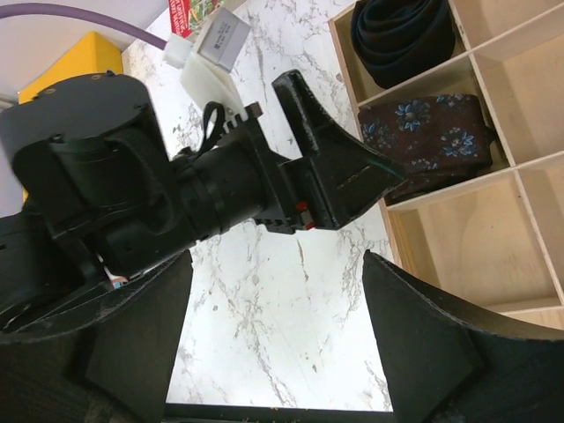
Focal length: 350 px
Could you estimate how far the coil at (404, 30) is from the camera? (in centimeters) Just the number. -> 30.1
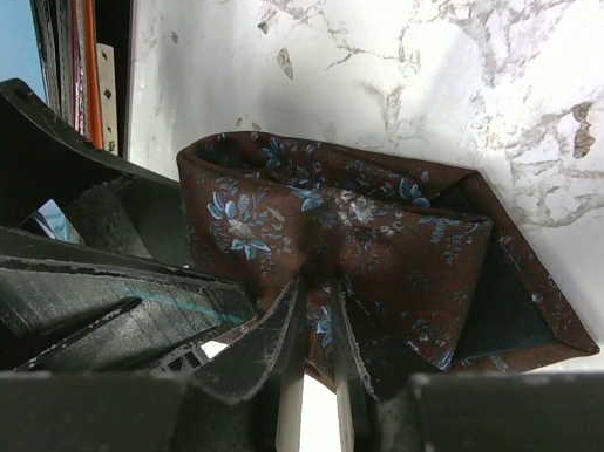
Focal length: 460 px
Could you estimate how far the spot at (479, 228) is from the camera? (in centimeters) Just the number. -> 11.5
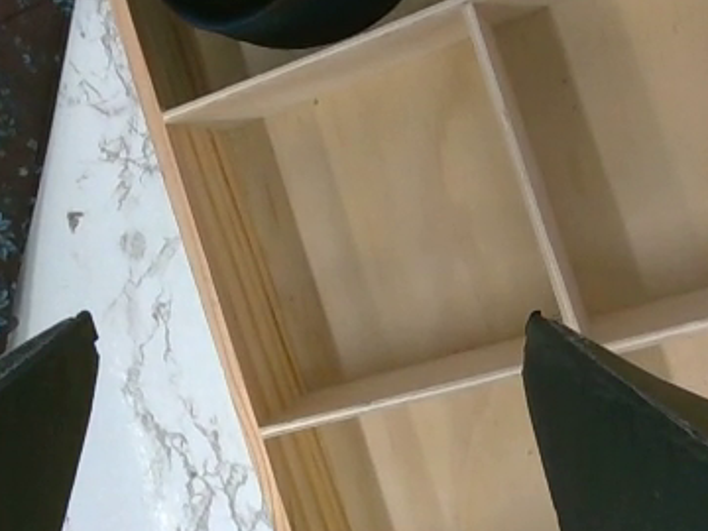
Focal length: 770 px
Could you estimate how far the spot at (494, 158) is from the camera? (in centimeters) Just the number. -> 26.9
